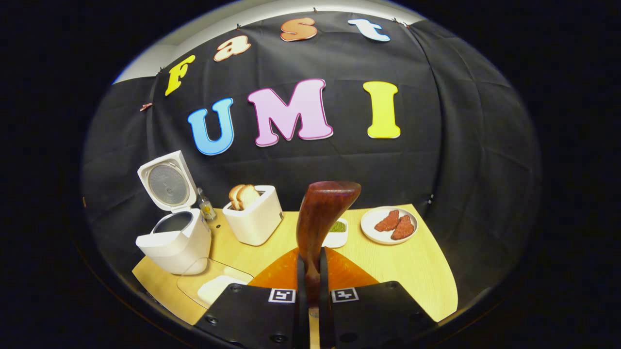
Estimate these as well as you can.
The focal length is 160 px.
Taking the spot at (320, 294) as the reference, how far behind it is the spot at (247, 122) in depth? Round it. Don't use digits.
fifty-nine centimetres
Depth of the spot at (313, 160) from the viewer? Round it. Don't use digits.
sixty-nine centimetres
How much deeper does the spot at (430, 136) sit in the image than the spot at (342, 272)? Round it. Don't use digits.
forty-eight centimetres
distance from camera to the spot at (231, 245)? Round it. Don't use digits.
forty-eight centimetres
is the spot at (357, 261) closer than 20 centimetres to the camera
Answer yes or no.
no
